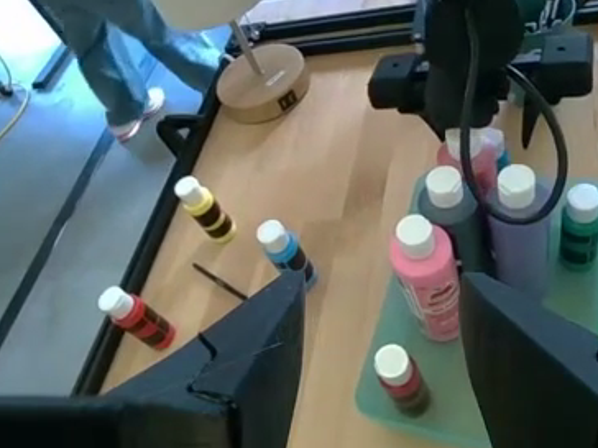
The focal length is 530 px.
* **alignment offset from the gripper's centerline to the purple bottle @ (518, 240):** right: 5.3 inches / down: 4.5 inches
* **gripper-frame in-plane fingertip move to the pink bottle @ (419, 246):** right: 2.1 inches / down: 4.3 inches
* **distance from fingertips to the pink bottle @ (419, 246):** 11.4 inches
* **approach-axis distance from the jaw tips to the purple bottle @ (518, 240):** 11.3 inches
